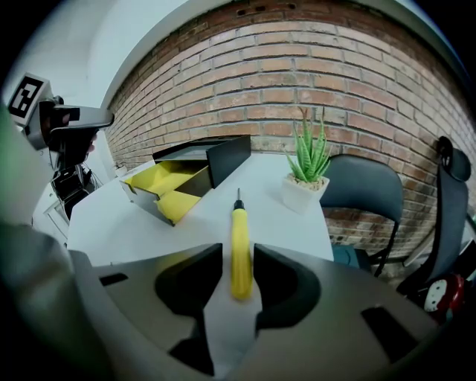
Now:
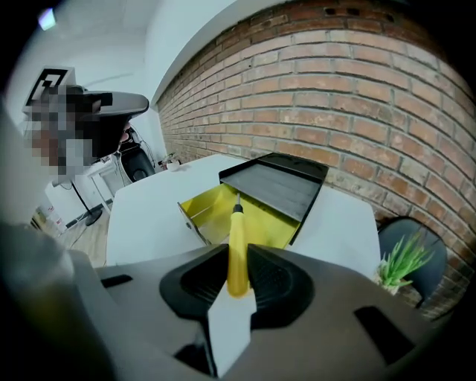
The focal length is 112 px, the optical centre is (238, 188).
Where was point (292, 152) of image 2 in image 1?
[222, 134]
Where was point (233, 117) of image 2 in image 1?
[171, 117]
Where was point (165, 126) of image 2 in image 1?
[112, 143]
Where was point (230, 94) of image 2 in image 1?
[166, 97]
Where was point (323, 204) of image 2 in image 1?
[250, 162]
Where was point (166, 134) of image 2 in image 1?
[115, 151]
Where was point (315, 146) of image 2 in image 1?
[238, 122]
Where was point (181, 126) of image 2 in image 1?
[127, 138]
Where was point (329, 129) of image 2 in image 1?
[245, 106]
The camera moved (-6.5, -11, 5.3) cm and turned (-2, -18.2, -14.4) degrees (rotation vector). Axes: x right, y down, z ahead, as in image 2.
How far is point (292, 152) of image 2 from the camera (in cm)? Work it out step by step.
Same point in image 1: (222, 134)
Lens distortion: too large to triangulate
Depth: about 37.8 cm
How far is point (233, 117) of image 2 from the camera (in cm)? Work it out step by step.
Same point in image 1: (171, 117)
Lens distortion: too large to triangulate
Depth: about 49.6 cm
